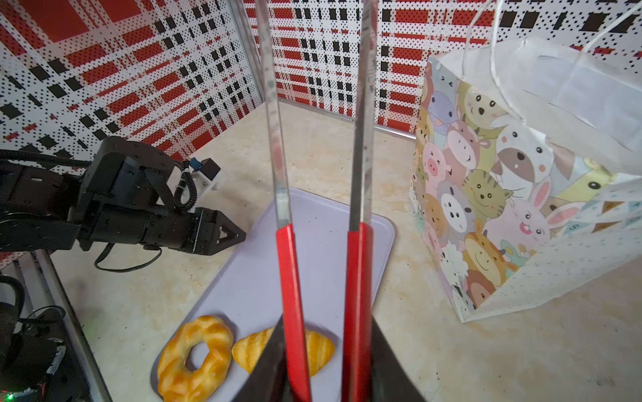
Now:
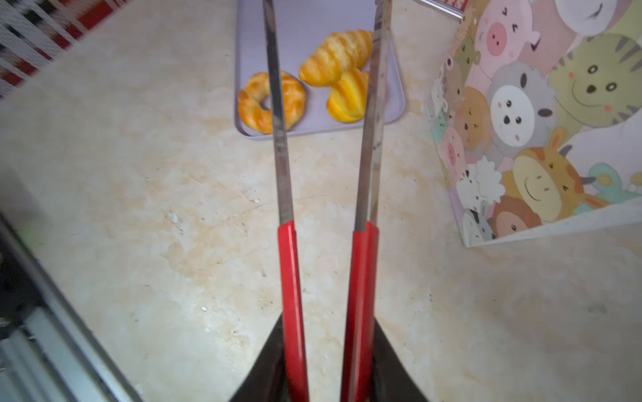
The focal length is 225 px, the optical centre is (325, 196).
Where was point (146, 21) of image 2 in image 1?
hidden
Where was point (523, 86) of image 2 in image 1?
[452, 194]
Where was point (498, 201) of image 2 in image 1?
[467, 275]
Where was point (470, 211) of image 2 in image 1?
[454, 287]
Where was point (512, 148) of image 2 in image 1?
[461, 233]
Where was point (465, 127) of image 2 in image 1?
[433, 220]
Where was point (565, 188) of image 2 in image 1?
[495, 259]
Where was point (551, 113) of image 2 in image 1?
[470, 210]
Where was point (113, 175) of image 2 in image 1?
[166, 275]
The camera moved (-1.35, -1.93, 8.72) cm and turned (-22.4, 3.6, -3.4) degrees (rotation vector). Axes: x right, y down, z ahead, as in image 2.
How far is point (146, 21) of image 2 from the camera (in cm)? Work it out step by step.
Match in image 1: hidden, so can't triangulate
Estimated depth ≈ 44.4 cm
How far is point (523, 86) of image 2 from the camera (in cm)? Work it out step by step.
Match in image 1: (452, 194)
Lens distortion: small, but non-square pixels can throw off triangulation
Estimated depth ≈ 17.6 cm
